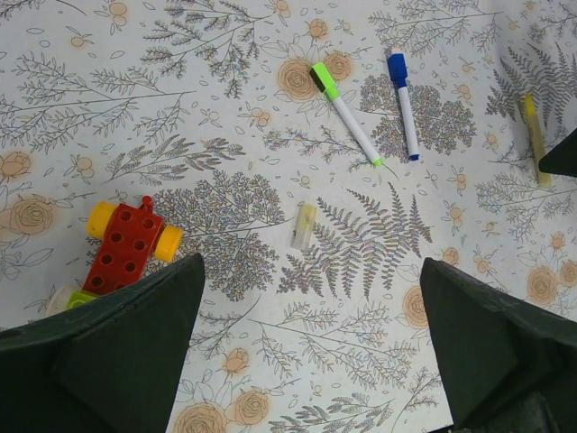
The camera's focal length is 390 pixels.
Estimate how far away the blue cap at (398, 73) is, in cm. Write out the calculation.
Actual size ≈ 3.3 cm
Endpoints: (394, 53), (401, 87)
Apparent size = √((401 - 394)² + (87 - 53)²) = 35 px
Depth = focal length × actual size / apparent size = 390 × 3.3 / 35 = 36.8 cm
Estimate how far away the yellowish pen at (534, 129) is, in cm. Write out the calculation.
Actual size ≈ 10.5 cm
Endpoints: (528, 94), (546, 188)
Apparent size = √((546 - 528)² + (188 - 94)²) = 96 px
Depth = focal length × actual size / apparent size = 390 × 10.5 / 96 = 42.7 cm
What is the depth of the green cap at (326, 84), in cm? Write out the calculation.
Actual size ≈ 3.5 cm
Endpoints: (314, 64), (335, 98)
Apparent size = √((335 - 314)² + (98 - 64)²) = 40 px
Depth = focal length × actual size / apparent size = 390 × 3.5 / 40 = 34.1 cm
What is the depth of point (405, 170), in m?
0.374
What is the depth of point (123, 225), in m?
0.270
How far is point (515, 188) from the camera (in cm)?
41.0
